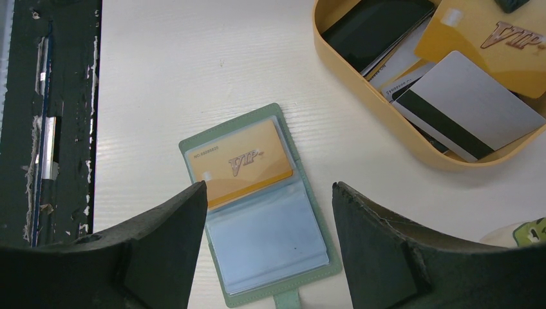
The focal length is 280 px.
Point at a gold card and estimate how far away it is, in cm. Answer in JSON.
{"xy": [238, 161], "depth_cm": 25.2}
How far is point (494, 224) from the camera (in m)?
0.22
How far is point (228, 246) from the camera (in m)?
0.24
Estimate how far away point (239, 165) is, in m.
0.25
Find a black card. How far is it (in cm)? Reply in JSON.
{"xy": [376, 26], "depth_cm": 24.2}
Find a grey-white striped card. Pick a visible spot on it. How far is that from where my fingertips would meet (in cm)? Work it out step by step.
Where the fingertips would meet: pixel (268, 186), depth ≈ 15.0 cm
Grey-white striped card: pixel (470, 103), depth ≈ 21.5 cm
Forward = object depth - fingertip depth = 21.5 - 15.0 = 6.5 cm
Right of the fingertips ≈ 15.6 cm
Down from the fingertips ≈ -5.7 cm
Straight-line distance = √(forward² + right² + down²) = √(6.5² + 15.6² + (-5.7)²) = 17.8 cm
